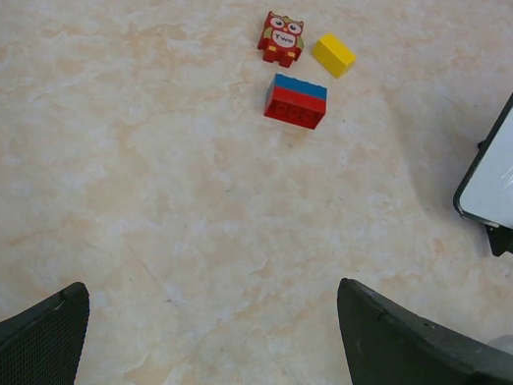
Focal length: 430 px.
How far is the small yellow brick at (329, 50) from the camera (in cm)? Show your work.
Physical span ≈ 5.3 cm
Endpoints: (319, 40), (348, 69)
Apparent span = √((348 - 319)² + (69 - 40)²) = 41 px
Distance from the camera = focal length × physical span / apparent span = 430 × 5.3 / 41 = 55.6 cm
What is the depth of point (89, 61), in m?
0.47
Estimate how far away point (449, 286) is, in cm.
46.0
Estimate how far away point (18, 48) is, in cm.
46.2
